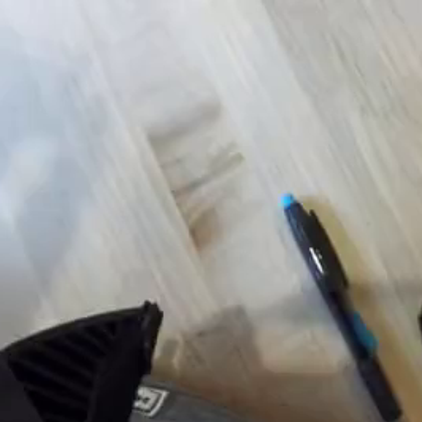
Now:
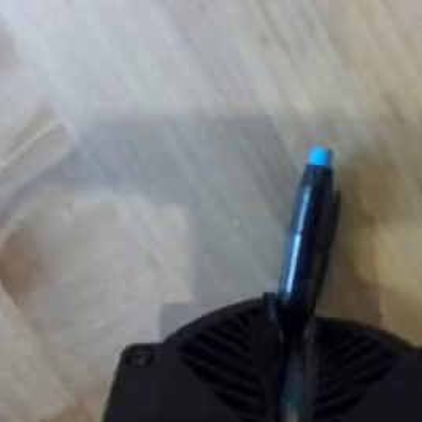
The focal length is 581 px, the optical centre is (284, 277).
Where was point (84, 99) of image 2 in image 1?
[255, 139]
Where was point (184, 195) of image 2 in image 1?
[306, 198]
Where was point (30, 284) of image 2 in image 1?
[209, 243]
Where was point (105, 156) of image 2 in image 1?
[262, 172]
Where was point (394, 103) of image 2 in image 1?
out of view
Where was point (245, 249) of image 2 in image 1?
[340, 235]
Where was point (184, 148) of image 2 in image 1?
[309, 170]
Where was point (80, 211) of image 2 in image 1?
[243, 203]
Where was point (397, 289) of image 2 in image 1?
out of view
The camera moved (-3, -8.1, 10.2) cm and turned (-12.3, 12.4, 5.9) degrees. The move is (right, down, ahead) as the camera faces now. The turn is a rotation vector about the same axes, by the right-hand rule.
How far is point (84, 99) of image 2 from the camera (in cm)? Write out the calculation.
Match in image 1: (255, 139)
Lens distortion: small
With the camera's turn undone = (255, 139) rotated by (12.3, -12.4, -5.9) degrees = (94, 0)
Disparity in y = 0 - 99 = -99 px
Pixels from centre = 0 - 277 = -277 px
Depth = (focal length * move down - pixels from centre * move ahead) / disparity = (581 * (-8.1) - (-277) * 10.2) / (-99) = (-4706.1 - (-2825.4)) / (-99) = -1880.7 / (-99) = 19.0 cm
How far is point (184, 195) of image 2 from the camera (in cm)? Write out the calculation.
Match in image 1: (306, 198)
Lens distortion: small
With the camera's turn undone = (306, 198) rotated by (12.3, -12.4, -5.9) degrees = (161, 67)
Disparity in y = 67 - 195 = -128 px
Pixels from centre = 67 - 277 = -210 px
Depth = (focal length * move down - pixels from centre * move ahead) / disparity = (581 * (-8.1) - (-210) * 10.2) / (-128) = (-4706.1 - (-2142)) / (-128) = -2564.1 / (-128) = 20.0 cm
